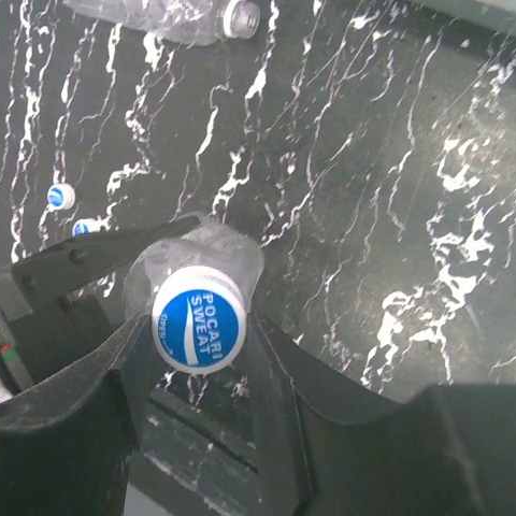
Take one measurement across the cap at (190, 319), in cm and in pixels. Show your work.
Physical span ≈ 2.8 cm
Edge pixels: (153, 319), (245, 319)
Apparent span = 245 - 153 = 92 px
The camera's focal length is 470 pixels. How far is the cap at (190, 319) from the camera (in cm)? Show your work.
Distance from the camera = focal length · physical span / apparent span = 470 · 2.8 / 92 = 14.3 cm
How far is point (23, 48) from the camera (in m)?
0.566
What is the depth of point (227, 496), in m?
0.520
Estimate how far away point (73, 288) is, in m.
0.221
